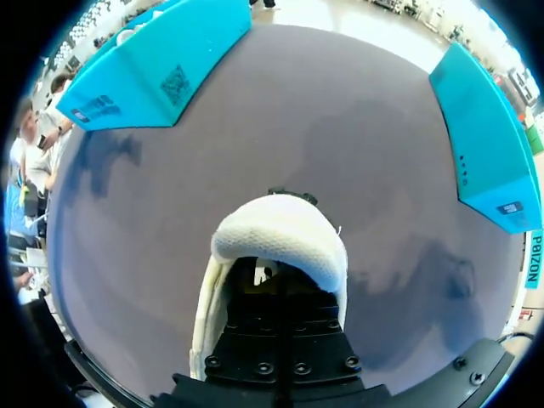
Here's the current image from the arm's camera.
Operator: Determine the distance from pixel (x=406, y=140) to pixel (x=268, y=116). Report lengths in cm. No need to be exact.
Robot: I'd say 18 cm.
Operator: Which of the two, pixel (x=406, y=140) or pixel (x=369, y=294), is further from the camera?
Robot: Pixel (x=406, y=140) is further.
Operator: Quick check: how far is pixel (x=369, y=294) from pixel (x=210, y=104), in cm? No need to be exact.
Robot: The distance is about 29 cm.
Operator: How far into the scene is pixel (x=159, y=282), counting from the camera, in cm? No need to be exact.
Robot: About 15 cm.
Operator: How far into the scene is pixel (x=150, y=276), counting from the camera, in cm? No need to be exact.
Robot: The depth is 15 cm.
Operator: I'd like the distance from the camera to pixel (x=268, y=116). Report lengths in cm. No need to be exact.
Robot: I'd say 18 cm.
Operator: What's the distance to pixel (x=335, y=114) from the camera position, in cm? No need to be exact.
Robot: Close to 18 cm.
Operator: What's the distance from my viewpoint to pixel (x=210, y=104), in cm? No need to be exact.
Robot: About 19 cm.
